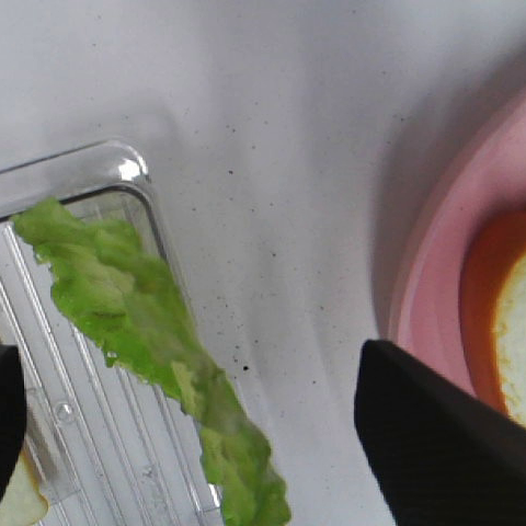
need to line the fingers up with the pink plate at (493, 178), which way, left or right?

right

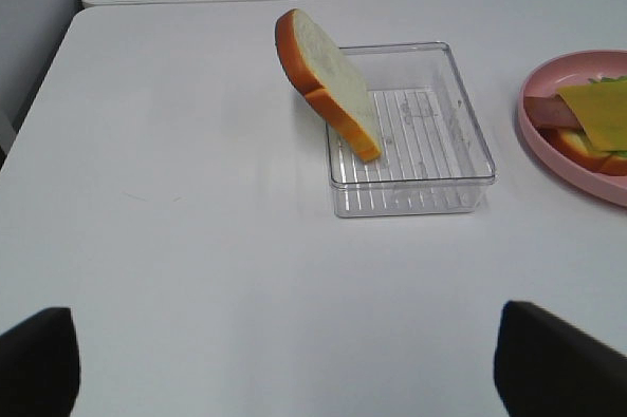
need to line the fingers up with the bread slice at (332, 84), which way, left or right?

right

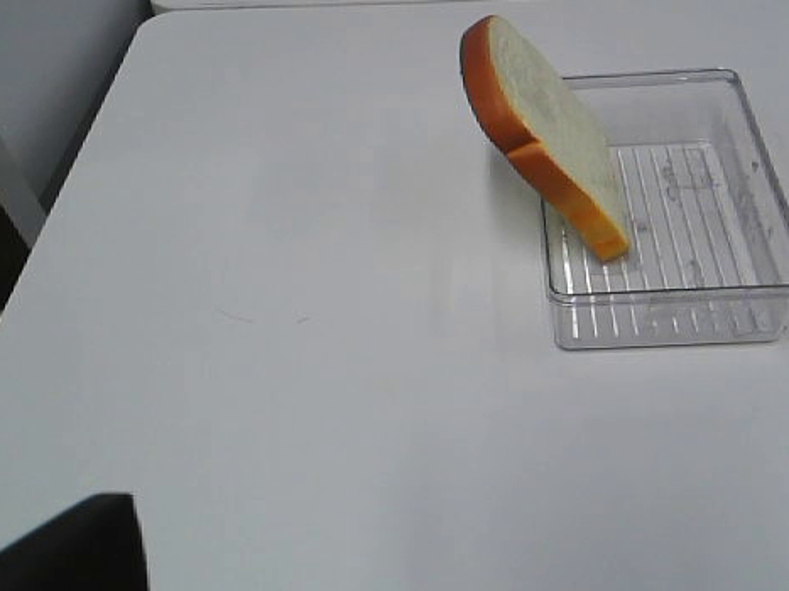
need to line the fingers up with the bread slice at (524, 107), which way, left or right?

right

